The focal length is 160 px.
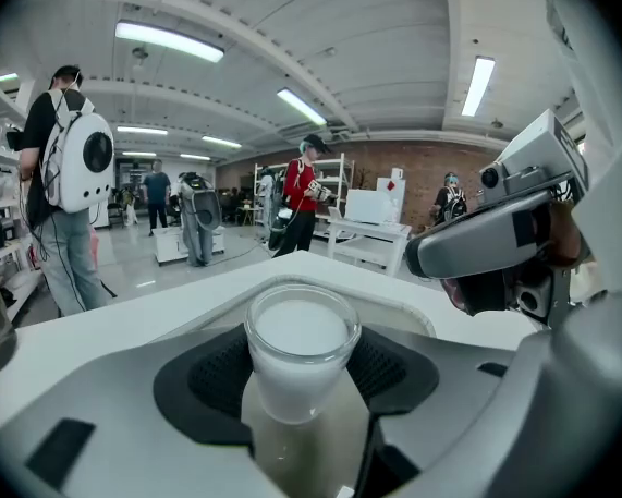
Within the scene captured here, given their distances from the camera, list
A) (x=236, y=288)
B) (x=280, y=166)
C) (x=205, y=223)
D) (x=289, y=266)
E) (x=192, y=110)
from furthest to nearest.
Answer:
1. (x=280, y=166)
2. (x=192, y=110)
3. (x=205, y=223)
4. (x=289, y=266)
5. (x=236, y=288)

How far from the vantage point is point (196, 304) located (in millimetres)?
200

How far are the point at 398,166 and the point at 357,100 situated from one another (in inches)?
64.29

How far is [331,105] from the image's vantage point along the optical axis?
238.8cm

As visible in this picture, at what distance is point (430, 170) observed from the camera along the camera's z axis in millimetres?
2895

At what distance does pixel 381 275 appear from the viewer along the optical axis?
37.9cm

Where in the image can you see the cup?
[302,335]

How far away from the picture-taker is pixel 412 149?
2.99 meters

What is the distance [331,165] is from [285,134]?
163.0cm

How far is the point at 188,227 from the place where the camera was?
165.5 centimetres

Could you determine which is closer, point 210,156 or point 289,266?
point 289,266

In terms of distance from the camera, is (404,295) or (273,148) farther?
(273,148)

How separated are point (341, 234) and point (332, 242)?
5.994 feet

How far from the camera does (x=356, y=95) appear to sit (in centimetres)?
224.2

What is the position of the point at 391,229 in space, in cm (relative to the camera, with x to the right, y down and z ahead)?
(60.8, -14.3, 118.0)

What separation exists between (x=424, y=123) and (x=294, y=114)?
2930mm

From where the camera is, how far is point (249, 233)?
3.96 meters

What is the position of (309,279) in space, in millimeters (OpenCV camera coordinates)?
(-2, 57, 304)
